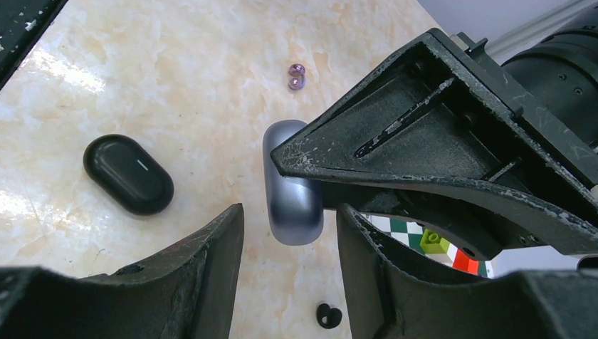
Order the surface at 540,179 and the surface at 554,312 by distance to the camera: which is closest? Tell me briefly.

The surface at 554,312, I think.

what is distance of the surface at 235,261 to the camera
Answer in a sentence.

The surface at 235,261 sits about 12.1 centimetres away.

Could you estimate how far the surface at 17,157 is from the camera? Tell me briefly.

Around 19.8 centimetres.

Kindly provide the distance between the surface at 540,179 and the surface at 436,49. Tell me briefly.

About 6.2 centimetres.

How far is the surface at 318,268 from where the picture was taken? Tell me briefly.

Depth: 32.1 centimetres.

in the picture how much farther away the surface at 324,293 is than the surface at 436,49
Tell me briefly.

Estimated 19.6 centimetres.

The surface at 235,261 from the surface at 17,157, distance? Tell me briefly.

~18.1 centimetres

